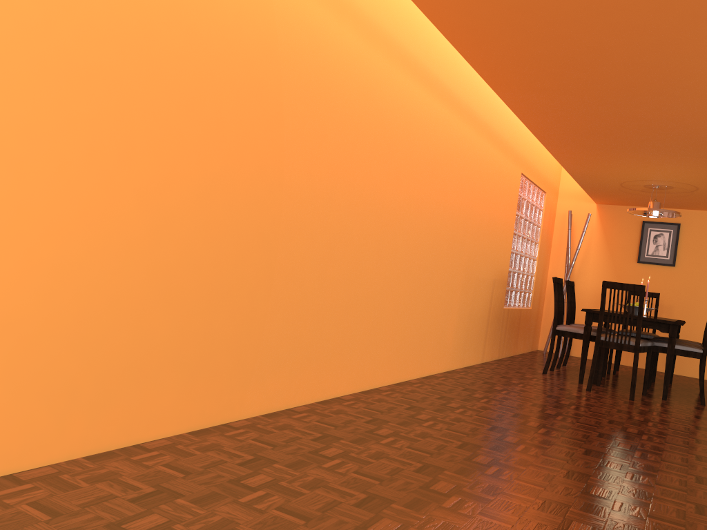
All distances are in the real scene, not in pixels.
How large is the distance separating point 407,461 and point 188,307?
94 centimetres

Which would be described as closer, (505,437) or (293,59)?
(293,59)

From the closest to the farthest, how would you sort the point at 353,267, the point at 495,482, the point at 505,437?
the point at 495,482 < the point at 505,437 < the point at 353,267

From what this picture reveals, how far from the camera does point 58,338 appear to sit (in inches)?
66.4

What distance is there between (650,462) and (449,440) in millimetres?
877

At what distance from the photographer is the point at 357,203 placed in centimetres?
304

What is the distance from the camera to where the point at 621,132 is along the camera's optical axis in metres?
3.82

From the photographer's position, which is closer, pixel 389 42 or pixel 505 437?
pixel 505 437

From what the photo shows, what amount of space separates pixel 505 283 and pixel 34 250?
4514 mm

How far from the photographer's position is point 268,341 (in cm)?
252

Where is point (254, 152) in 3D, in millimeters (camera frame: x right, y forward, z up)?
(-375, 2315, 424)

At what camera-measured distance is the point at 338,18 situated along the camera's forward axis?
8.87ft

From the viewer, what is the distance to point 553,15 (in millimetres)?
2343

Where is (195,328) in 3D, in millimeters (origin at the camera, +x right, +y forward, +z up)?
(-553, 2148, -222)

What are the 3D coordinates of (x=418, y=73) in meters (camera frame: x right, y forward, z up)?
(0.37, 3.47, 1.09)

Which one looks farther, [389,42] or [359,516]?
[389,42]

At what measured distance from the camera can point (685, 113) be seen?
3292 mm

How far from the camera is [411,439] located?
2475mm

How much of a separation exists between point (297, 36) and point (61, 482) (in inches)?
71.0

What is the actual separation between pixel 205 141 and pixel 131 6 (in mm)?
476

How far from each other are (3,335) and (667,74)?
9.26ft

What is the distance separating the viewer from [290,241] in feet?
8.46

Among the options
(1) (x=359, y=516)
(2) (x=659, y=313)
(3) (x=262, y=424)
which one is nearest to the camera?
(1) (x=359, y=516)
